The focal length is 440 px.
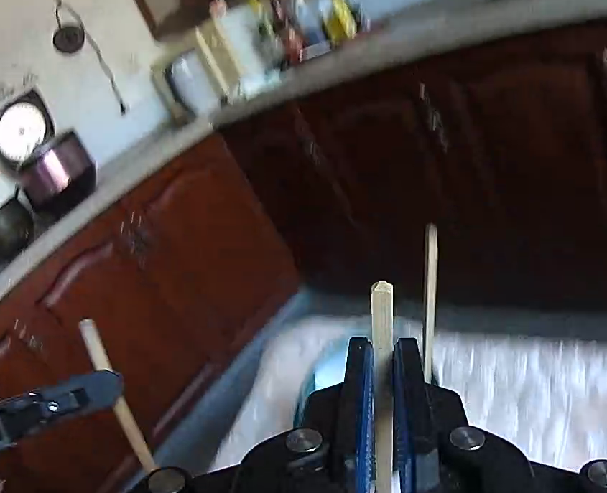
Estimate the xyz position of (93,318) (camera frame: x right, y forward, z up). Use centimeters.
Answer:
(-61.8, 117.8, -20.7)

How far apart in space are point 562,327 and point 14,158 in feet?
6.027

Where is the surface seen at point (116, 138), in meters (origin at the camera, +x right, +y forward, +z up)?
(-0.802, 1.725, 0.444)

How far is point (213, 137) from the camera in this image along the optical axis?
1438 mm

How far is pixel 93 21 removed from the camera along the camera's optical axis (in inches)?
63.29

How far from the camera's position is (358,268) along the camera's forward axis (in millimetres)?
1453

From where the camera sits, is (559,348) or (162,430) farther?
(162,430)

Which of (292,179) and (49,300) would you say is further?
(292,179)

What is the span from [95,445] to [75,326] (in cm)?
38.2

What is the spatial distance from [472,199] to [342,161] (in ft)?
1.223

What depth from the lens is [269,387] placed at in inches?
20.59

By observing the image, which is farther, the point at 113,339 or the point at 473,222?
the point at 113,339

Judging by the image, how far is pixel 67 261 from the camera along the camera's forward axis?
44.54 inches

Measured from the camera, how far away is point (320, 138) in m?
1.183

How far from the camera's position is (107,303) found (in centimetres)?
120.6

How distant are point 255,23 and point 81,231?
92.5 cm

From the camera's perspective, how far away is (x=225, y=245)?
147.6cm

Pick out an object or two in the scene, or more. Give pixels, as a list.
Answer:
- pale chopstick (383, 413)
